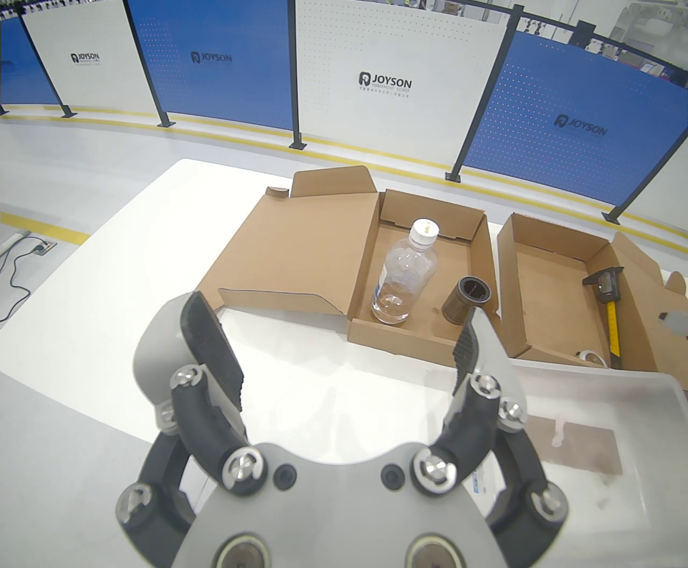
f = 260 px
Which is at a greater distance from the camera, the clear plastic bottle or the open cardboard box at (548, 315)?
the open cardboard box
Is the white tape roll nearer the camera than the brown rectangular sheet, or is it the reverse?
the brown rectangular sheet
